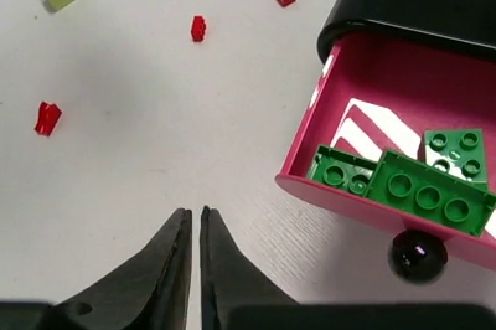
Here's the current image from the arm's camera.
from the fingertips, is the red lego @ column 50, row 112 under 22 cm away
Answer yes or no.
no

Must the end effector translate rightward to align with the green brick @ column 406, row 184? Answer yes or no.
yes

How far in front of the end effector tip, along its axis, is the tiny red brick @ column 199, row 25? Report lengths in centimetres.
37.9 cm from the fingertips.

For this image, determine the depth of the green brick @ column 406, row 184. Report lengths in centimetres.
Roughly 27.0 cm.

